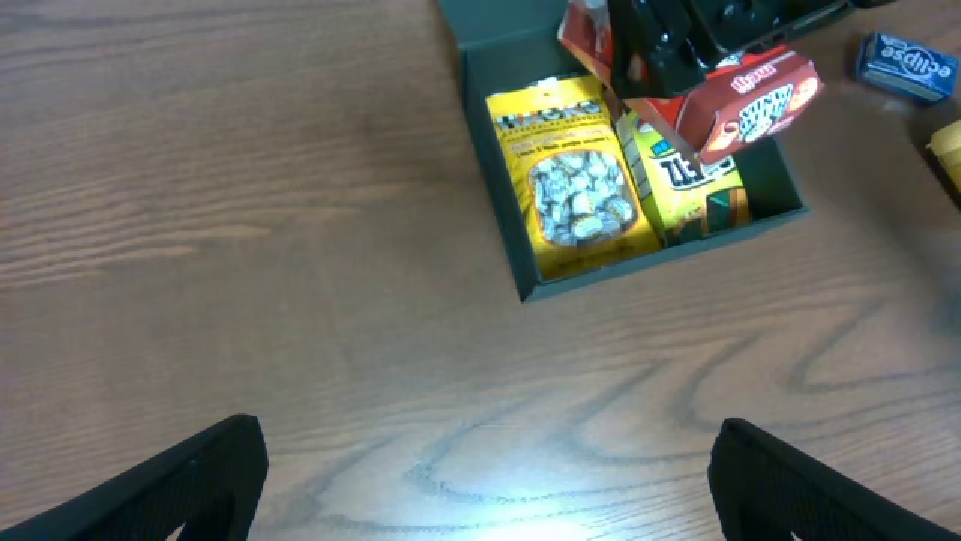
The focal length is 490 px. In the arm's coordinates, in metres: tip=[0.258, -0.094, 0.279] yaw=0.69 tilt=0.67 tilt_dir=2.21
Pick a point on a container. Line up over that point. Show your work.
Container: pixel (524, 271)
Spot straight below the gripper: (466, 394)
Gap right in the picture ≈ 0.039 m
Gap up in the picture ≈ 0.086 m
Picture right, in the arm's axes = (cos(yaw), sin(yaw)) = (cos(0.69), sin(0.69)) = (0.771, 0.637)
Picture up, in the arm's axes = (-sin(yaw), cos(yaw)) = (-0.637, 0.771)
Move = gap right * picture right + gap up * picture up = 0.039 * (0.771, 0.637) + 0.086 * (-0.637, 0.771) = (-0.025, 0.091) m
Goal = tip + move = (0.258, -0.094) + (-0.025, 0.091) = (0.233, -0.003) m
Length of the move = sqrt((-0.025)^2 + 0.091^2) = 0.094 m
Lined up to begin with (within 0.02 m)? 0.094 >= 0.02, so no
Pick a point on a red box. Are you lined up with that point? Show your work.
Red box: pixel (759, 92)
Spot straight below the gripper: (466, 394)
Gap right in the picture ≈ 0.143 m
Gap up in the picture ≈ 0.157 m
Picture right, in the arm's axes = (cos(yaw), sin(yaw)) = (cos(0.69), sin(0.69)) = (0.771, 0.637)
Picture up, in the arm's axes = (-sin(yaw), cos(yaw)) = (-0.637, 0.771)
Move = gap right * picture right + gap up * picture up = 0.143 * (0.771, 0.637) + 0.157 * (-0.637, 0.771) = (0.010, 0.212) m
Goal = tip + move = (0.258, -0.094) + (0.010, 0.212) = (0.268, 0.118) m
Length of the move = sqrt(0.010^2 + 0.212^2) = 0.212 m
Lined up (within 0.02 m)? 0.212 >= 0.02, so no
